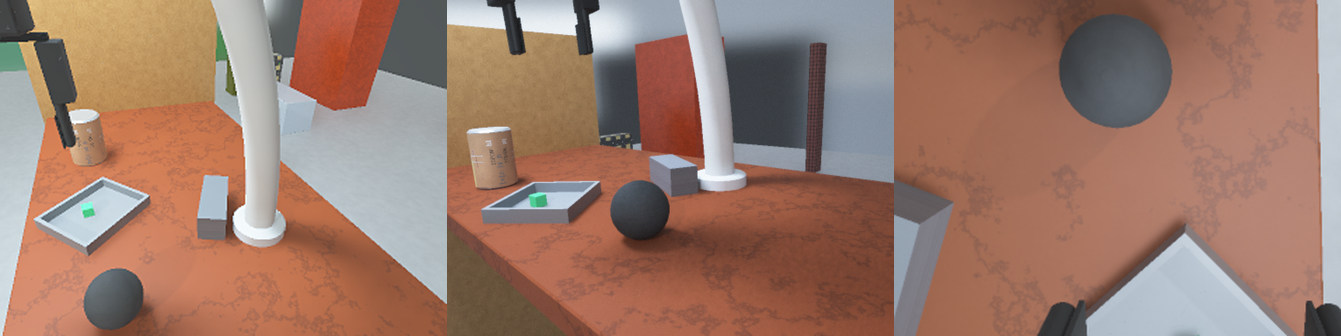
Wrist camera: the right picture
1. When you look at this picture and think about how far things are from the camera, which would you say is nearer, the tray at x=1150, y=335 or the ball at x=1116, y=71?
the ball
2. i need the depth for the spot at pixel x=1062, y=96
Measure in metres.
roughly 0.359 metres
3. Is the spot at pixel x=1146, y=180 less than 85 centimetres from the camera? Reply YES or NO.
YES
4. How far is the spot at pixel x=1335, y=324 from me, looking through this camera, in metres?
roughly 0.136 metres
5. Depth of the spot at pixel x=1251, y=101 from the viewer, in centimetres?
roughly 33.8 centimetres
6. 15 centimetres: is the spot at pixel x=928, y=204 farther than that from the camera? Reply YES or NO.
YES
